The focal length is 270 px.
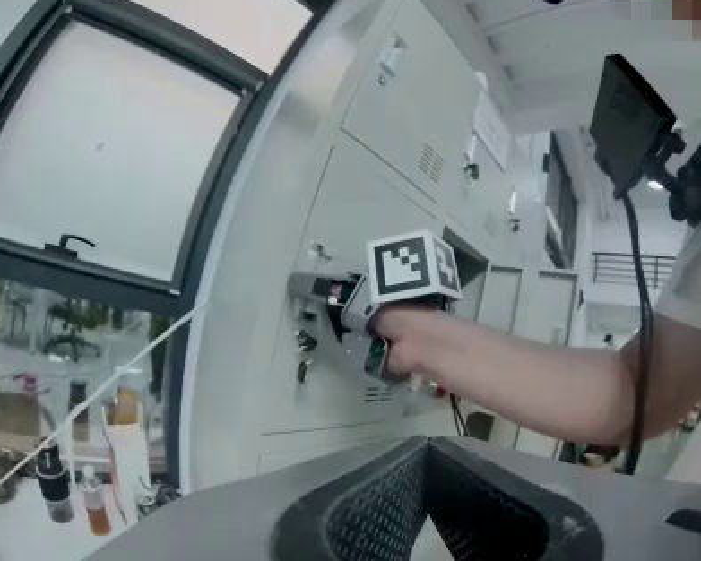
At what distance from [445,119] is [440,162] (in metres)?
0.112

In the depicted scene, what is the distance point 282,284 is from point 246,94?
100.2cm

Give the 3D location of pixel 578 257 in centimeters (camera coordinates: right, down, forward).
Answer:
(468.8, -59.5, 441.1)

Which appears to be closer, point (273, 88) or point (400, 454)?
point (400, 454)

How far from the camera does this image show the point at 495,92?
137.7 cm

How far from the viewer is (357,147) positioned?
1.376 ft

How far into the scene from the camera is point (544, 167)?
2205 millimetres

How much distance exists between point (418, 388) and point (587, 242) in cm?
618.5

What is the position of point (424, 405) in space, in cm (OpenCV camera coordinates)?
(15.4, 27.9, 54.5)

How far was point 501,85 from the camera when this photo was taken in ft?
4.521

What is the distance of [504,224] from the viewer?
2.468ft

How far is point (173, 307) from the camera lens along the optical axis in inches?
34.71

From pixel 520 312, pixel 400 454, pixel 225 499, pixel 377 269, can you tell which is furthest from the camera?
pixel 520 312

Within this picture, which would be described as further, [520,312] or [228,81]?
[228,81]

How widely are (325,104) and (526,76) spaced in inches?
74.07

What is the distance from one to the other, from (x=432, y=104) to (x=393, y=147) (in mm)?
178

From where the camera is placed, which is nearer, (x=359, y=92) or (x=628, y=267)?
(x=359, y=92)

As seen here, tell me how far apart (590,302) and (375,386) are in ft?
21.409

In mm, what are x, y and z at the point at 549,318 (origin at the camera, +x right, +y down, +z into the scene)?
(505, 92, 569)

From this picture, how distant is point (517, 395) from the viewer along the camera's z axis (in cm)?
19.4

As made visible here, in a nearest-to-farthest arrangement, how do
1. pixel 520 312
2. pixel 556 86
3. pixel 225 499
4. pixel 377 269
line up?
1. pixel 225 499
2. pixel 377 269
3. pixel 520 312
4. pixel 556 86

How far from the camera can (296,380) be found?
37.8cm

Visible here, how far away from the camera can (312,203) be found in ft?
1.261
